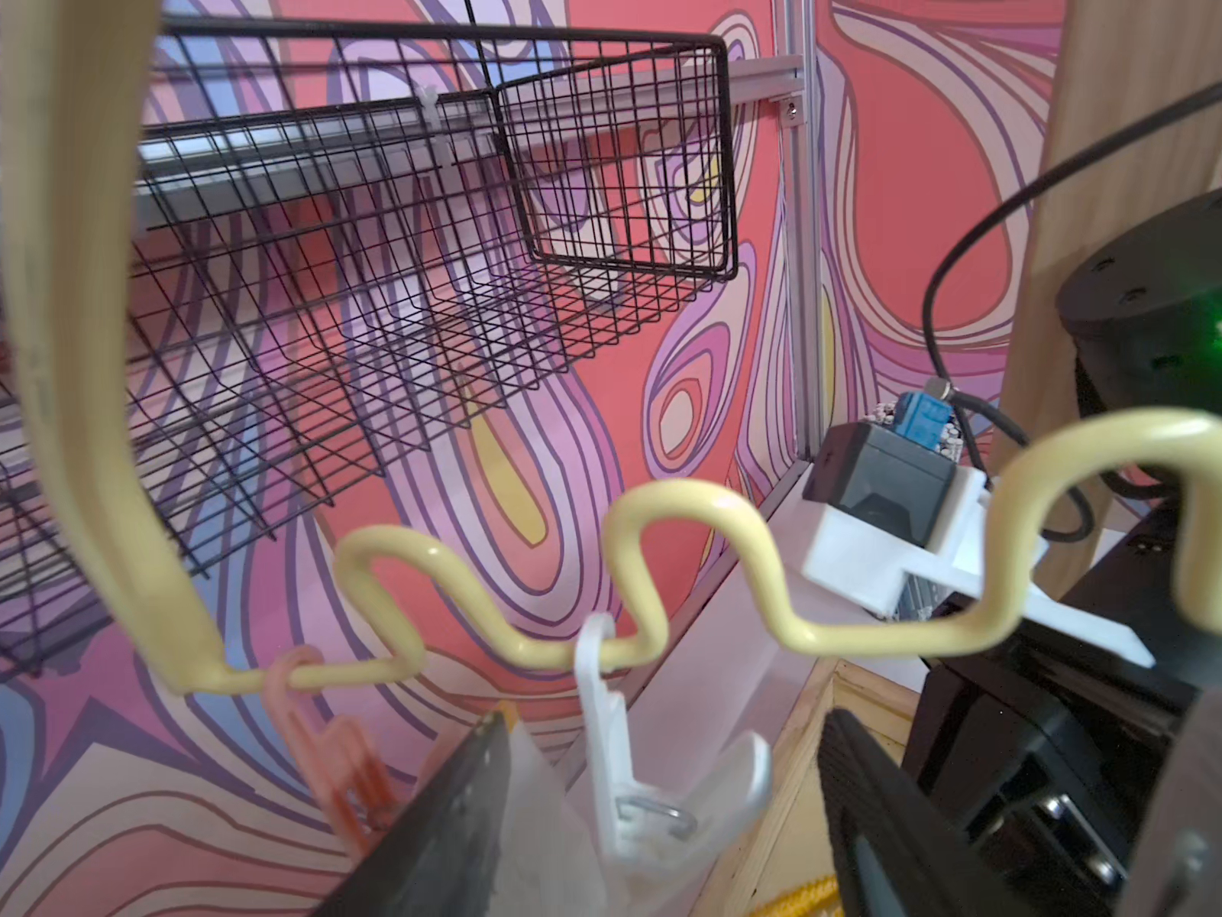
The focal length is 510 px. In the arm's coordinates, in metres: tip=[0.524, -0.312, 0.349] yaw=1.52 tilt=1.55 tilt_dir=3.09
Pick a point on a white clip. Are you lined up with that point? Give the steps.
White clip: at (644, 795)
Spot straight below the gripper: (666, 740)
Gap right in the picture ≈ -0.006 m
Gap up in the picture ≈ -0.003 m
Picture right, in the arm's axes = (cos(yaw), sin(yaw)) = (cos(1.52), sin(1.52)) = (0.051, 0.999)
Picture up, in the arm's axes = (-sin(yaw), cos(yaw)) = (-0.999, 0.051)
Move = gap right × picture right + gap up × picture up = -0.006 × (0.051, 0.999) + (-0.003) × (-0.999, 0.051) = (0.003, -0.006) m
Target = tip + move = (0.524, -0.312) + (0.003, -0.006) = (0.527, -0.318) m
Distance to move = √(0.003² + (-0.006)²) = 0.007 m
Lined up (within 0.02 m)? 0.007 < 0.02, so yes
